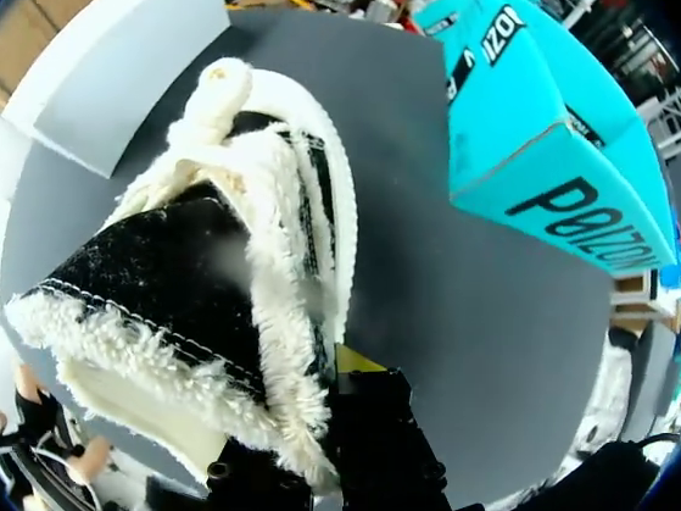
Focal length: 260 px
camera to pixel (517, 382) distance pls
21.7 cm
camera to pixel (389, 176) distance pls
23.5 cm
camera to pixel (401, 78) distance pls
25.7 cm
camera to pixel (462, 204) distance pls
22.6 cm
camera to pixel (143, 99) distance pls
20.2 cm
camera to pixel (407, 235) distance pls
22.8 cm
